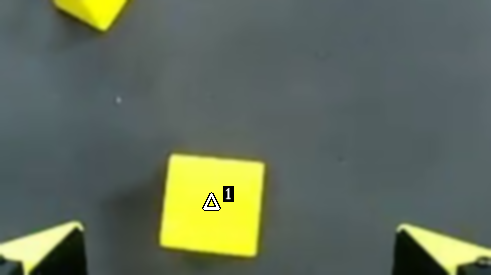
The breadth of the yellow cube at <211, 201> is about 3.0 centimeters.
